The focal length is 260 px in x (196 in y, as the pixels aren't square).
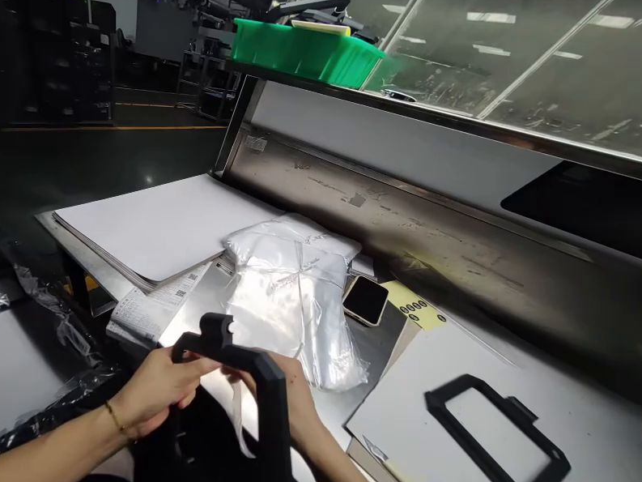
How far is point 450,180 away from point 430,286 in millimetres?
328

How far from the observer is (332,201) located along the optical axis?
0.730 meters

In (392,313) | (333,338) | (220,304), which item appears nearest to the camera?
(220,304)

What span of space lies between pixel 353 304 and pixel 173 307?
350 mm

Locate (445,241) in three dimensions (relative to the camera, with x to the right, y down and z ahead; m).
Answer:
(0.252, -0.005, 0.717)

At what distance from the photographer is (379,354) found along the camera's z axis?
0.523 meters

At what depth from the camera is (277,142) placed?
697 millimetres

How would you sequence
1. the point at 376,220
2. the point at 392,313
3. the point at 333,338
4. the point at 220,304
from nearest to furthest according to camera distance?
the point at 220,304, the point at 333,338, the point at 392,313, the point at 376,220

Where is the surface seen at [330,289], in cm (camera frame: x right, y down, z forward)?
(1.2, 12.1, 54.8)

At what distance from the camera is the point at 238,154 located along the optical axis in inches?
29.17

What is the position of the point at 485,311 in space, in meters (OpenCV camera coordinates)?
(0.335, 0.202, 0.776)

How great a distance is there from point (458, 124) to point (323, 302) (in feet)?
1.349

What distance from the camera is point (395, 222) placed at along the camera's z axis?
2.364 feet

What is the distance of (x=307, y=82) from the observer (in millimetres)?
433

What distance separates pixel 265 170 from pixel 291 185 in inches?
4.08

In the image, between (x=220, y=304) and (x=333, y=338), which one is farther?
(x=333, y=338)

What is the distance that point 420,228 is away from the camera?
2.343ft

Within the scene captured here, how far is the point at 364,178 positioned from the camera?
2.242ft

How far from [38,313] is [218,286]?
48.2cm

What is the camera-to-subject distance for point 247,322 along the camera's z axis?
1.378 feet

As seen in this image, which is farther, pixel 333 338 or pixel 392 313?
pixel 392 313

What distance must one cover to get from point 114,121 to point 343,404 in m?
3.959
